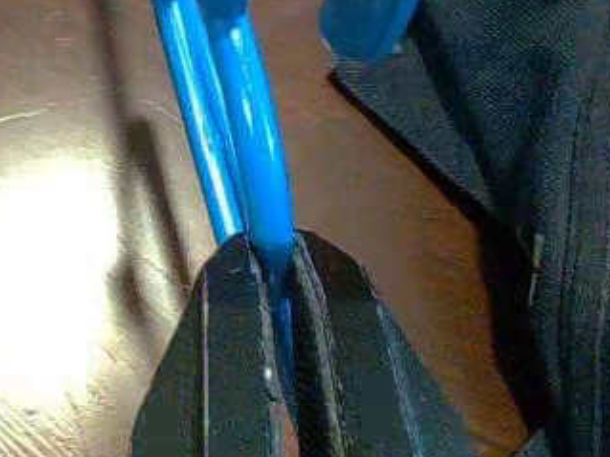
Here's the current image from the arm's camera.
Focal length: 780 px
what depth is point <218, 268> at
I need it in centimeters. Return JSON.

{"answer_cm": 9.4}

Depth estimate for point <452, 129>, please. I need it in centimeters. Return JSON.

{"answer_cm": 20.1}

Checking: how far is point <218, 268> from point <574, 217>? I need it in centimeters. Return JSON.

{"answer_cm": 10.9}

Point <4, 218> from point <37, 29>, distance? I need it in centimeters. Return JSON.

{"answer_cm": 5.0}

